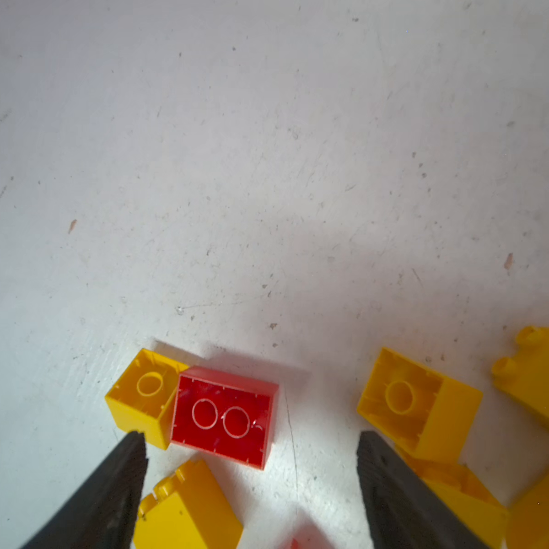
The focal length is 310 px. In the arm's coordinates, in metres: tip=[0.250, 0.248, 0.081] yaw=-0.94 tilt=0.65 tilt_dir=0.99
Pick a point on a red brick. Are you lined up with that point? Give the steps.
Red brick: at (224, 416)
Spot straight below the gripper: (270, 406)
Error right in the image ≈ -0.021 m
Error up in the image ≈ -0.005 m
Image right, in the arm's axes = (cos(yaw), sin(yaw)) = (cos(-0.94), sin(-0.94)) = (0.590, -0.808)
Image up, in the arm's axes = (-sin(yaw), cos(yaw)) = (0.808, 0.590)
Move = error right · image right + error up · image up = -0.021 · (0.590, -0.808) + (-0.005) · (0.808, 0.590) = (-0.016, 0.014) m
New position = tip + move = (0.250, 0.248) + (-0.016, 0.014) = (0.234, 0.262) m
Length of the move = √((-0.016)² + 0.014²) = 0.021 m
Lined up (within 0.02 m)? 0.021 ≥ 0.02, so no
